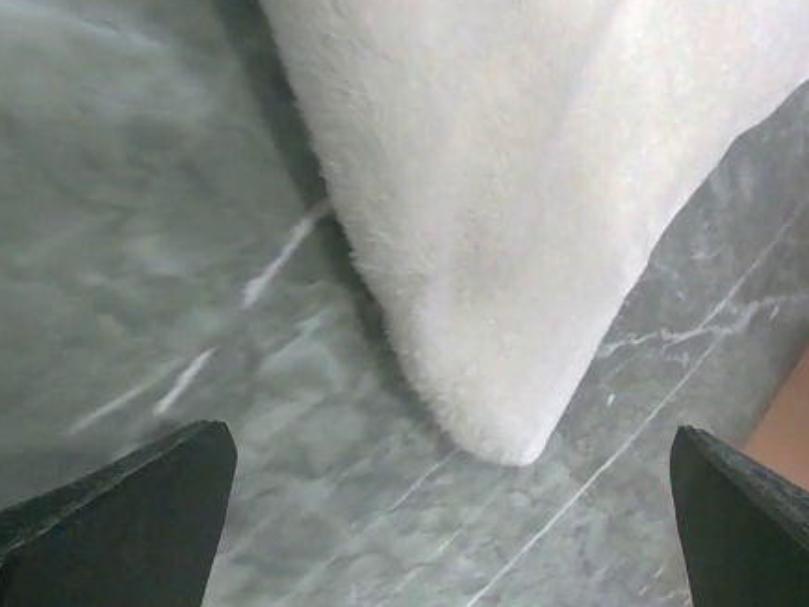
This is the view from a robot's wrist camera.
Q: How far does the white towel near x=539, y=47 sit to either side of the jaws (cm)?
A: Right: 1.8cm
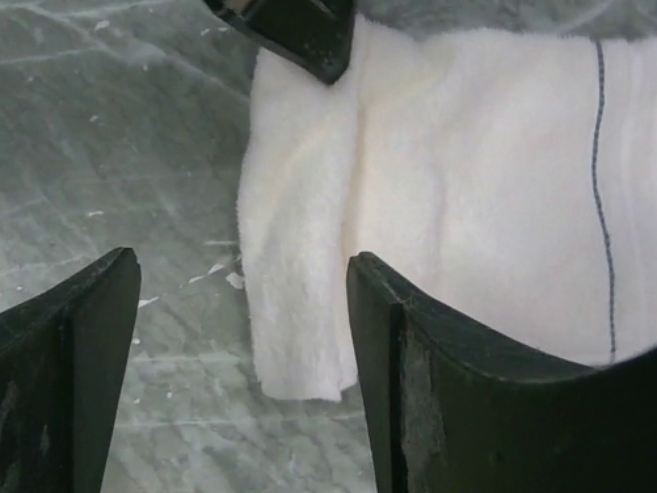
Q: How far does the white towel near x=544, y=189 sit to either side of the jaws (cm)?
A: Right: 13.5cm
